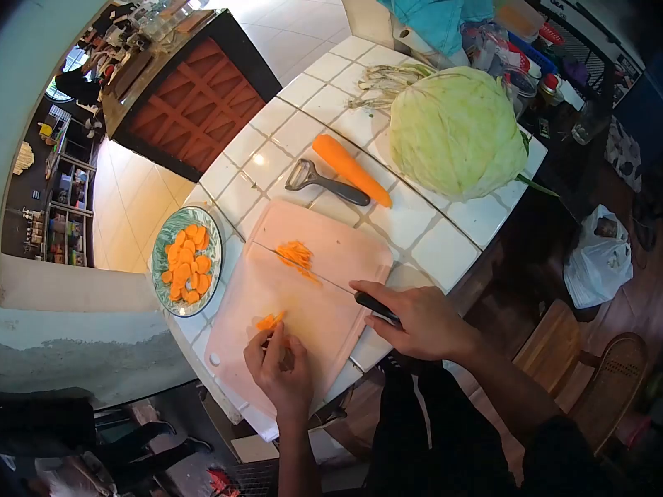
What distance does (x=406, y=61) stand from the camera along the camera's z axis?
1.307 ft

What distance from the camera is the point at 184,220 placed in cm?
45.6

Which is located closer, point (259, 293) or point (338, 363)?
point (338, 363)

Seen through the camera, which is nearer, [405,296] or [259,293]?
[405,296]

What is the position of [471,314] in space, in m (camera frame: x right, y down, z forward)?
(0.735, 0.340, 1.158)

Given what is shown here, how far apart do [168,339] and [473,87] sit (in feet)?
2.80

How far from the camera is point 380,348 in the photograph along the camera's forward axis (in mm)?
358

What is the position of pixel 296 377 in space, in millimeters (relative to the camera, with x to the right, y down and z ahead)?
(-48, 179, 319)

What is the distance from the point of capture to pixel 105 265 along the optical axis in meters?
1.89

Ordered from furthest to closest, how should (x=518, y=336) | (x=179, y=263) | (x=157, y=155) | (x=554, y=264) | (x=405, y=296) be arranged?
(x=518, y=336) > (x=157, y=155) > (x=554, y=264) > (x=179, y=263) > (x=405, y=296)

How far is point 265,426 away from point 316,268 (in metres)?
0.31

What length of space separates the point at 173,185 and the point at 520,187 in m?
2.28

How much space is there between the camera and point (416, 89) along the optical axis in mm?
264

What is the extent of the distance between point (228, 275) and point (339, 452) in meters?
1.40

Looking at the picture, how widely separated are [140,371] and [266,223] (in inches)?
26.79

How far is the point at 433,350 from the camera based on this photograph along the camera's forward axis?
258 millimetres

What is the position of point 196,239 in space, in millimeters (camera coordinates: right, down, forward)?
(-264, -18, 449)

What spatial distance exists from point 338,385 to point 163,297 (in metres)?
0.38

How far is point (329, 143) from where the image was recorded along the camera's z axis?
0.39m

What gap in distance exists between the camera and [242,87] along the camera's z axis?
3.747 ft

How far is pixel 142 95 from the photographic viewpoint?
2.334 ft

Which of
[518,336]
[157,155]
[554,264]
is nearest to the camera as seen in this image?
[554,264]

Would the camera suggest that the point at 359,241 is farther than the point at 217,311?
No
